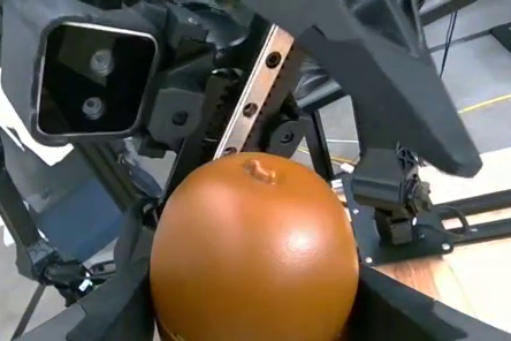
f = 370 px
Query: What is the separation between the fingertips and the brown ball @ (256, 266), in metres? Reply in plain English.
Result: The distance separating the brown ball @ (256, 266) from the fingertips is 0.038 metres.
